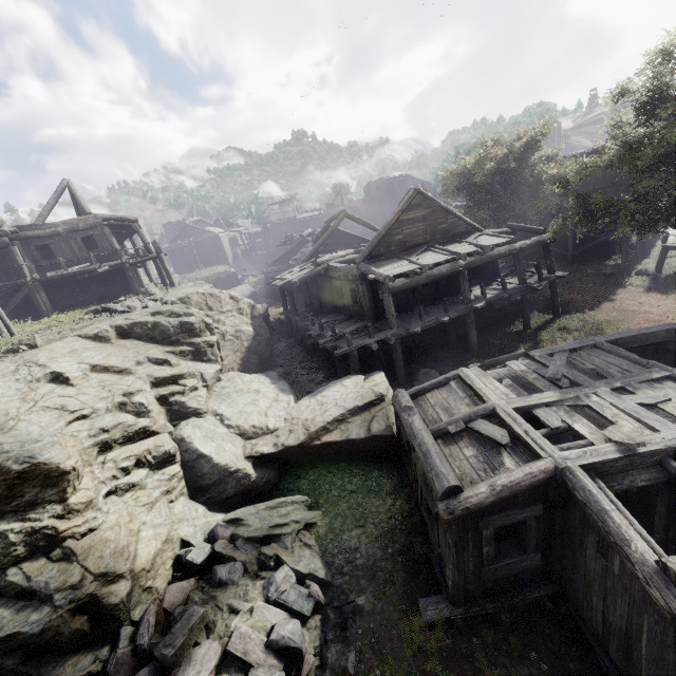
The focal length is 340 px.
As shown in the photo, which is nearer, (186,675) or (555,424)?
(186,675)

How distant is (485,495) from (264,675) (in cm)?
527

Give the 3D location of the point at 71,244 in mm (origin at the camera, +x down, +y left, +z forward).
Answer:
(-6015, 17162, 21750)

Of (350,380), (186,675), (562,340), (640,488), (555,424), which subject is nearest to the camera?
(186,675)

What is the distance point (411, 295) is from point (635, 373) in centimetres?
1110

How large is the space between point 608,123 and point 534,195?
8.76m

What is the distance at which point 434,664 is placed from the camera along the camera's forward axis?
6500mm

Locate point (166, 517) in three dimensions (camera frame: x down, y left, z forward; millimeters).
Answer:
(4945, 4741, 9336)

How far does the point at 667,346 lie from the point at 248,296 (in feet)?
120

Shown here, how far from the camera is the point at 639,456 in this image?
6480mm

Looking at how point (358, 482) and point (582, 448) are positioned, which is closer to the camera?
point (582, 448)

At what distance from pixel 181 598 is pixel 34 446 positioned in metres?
4.78

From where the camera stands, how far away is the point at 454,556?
22.9ft

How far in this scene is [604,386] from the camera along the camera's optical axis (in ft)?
28.2

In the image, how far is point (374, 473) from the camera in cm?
1166

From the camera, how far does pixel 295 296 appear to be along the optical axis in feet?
99.0

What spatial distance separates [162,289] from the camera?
2312 cm

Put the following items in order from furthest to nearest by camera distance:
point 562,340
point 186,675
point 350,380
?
1. point 562,340
2. point 350,380
3. point 186,675

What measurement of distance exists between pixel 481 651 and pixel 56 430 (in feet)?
35.3

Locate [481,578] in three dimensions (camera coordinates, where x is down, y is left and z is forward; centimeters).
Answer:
(506, -301, 712)

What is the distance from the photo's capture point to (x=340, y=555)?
9.14 m

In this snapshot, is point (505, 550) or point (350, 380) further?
point (350, 380)

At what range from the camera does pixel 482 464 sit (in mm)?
7457
